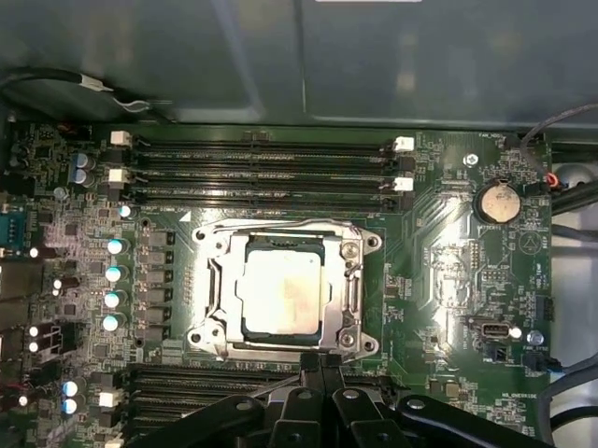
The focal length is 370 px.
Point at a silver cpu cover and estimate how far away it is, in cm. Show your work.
Pixel: (278, 291)
Endpoints: (194, 286), (361, 292)
Apparent size = sqrt((361 - 194)^2 + (292 - 286)^2) = 167 px
True size: about 9.0 cm
Distance = focal length * true size / apparent size = 370 * 9.0 / 167 = 19.9 cm
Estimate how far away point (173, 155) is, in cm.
20.6
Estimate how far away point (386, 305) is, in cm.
19.9
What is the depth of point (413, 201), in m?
0.201
